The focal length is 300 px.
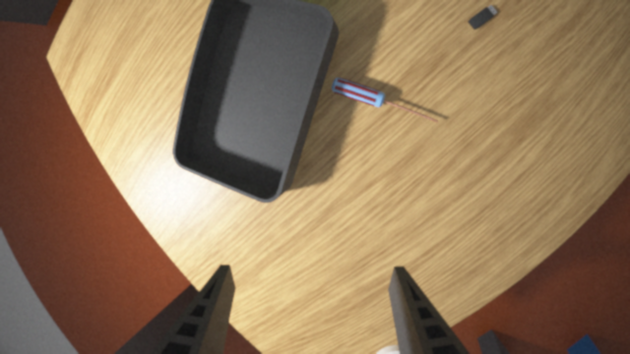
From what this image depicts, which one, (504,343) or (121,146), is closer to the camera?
(121,146)

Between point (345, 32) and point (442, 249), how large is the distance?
0.357 m

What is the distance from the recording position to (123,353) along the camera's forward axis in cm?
84.9

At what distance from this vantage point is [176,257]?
0.550 m

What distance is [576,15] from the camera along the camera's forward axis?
11.62 inches

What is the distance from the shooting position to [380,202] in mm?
435

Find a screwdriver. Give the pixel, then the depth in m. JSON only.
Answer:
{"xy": [366, 94], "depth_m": 0.385}

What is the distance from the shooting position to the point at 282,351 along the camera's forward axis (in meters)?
0.545

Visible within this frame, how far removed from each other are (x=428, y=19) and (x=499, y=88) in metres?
0.142

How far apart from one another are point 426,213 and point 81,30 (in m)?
0.837

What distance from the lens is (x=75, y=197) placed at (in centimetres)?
174.3

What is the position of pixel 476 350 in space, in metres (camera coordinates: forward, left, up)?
(1.298, -0.903, -0.969)

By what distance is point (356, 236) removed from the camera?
454 millimetres

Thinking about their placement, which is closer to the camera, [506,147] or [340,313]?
[506,147]

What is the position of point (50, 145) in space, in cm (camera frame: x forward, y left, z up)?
(172.4, 212.0, 25.7)

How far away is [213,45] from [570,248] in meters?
1.677

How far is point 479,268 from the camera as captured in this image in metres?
0.420

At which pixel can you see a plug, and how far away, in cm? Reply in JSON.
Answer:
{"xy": [481, 17], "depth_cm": 33.6}

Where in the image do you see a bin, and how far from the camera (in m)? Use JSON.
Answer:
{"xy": [253, 93], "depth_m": 0.439}

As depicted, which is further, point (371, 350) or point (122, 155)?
point (122, 155)
